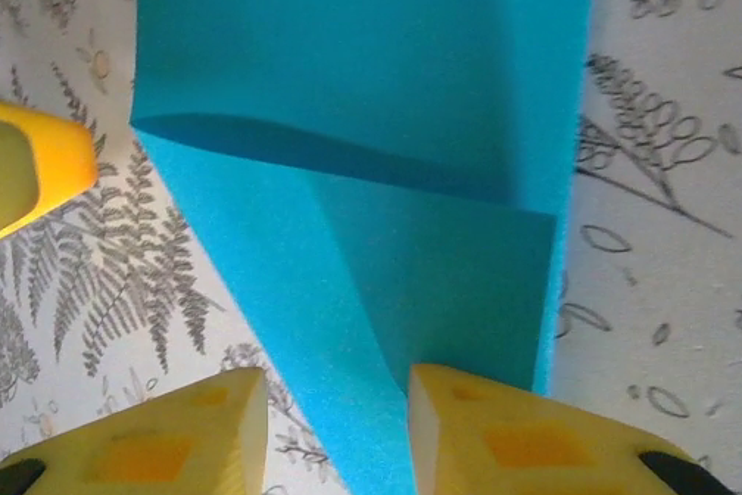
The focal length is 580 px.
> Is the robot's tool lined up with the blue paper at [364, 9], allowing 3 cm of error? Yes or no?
no
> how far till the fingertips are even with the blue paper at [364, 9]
Around 32 mm forward.
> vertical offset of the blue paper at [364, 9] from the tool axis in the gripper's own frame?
Shift 56 mm up.
